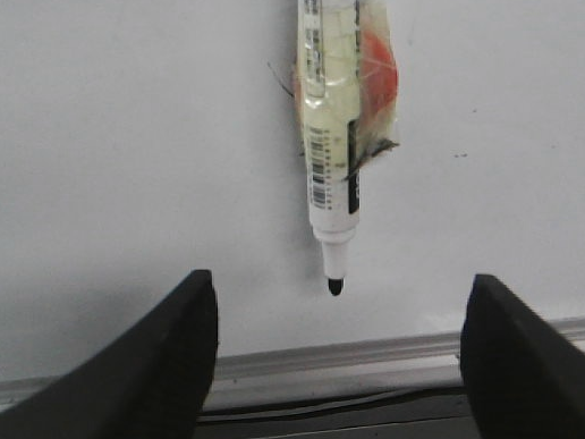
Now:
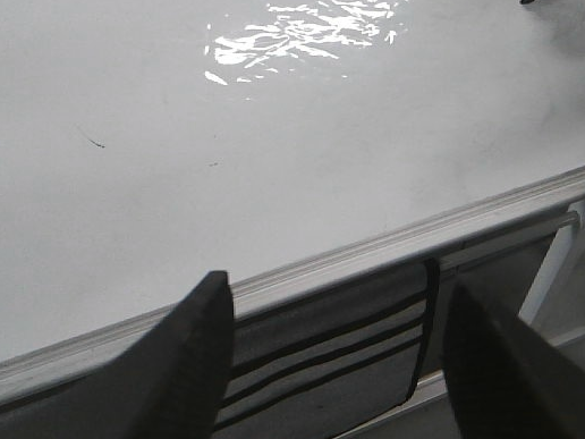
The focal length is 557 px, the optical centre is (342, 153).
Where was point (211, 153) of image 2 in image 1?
[458, 138]
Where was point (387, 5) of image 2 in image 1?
out of view
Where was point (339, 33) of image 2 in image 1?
out of view
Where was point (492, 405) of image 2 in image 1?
on the gripper
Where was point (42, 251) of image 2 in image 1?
[186, 239]
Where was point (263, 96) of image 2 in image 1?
[570, 56]
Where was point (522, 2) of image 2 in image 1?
out of view
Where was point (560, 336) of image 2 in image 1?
out of view
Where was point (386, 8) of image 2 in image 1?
out of view
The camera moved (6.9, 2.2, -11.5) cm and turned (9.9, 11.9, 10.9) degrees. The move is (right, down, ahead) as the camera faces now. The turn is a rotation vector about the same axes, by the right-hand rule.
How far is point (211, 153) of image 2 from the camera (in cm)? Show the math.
In image 1: (458, 138)
Lens distortion: small
Without the rotation = (458, 138) rotated by (-9.9, -11.9, -10.9) degrees = (346, 223)
Shift in x = 346 - 211 = 135 px
Pixels from centre = 346 - 342 = 4 px
Depth = (focal length × move right - pixels from centre × move ahead) / shift = (557 × 6.9 - 4 × (-11.5)) / 135 = (3843.3 - (-46)) / 135 = 3889.3 / 135 = 28.8 cm
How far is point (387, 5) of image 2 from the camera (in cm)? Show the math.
In image 1: out of view, so can't triangulate
Depth ≈ 30.6 cm
